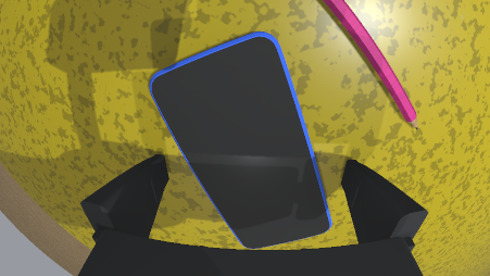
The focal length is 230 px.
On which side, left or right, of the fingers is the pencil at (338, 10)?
Going by the photo, right.
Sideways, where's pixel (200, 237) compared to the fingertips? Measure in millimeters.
It comes to 45 millimeters to the left.
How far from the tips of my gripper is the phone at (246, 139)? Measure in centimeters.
3 centimeters, roughly.
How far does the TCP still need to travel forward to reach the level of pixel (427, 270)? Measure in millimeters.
5 millimeters or so.
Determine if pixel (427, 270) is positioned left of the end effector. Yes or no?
no
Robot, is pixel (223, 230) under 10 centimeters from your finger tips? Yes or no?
yes
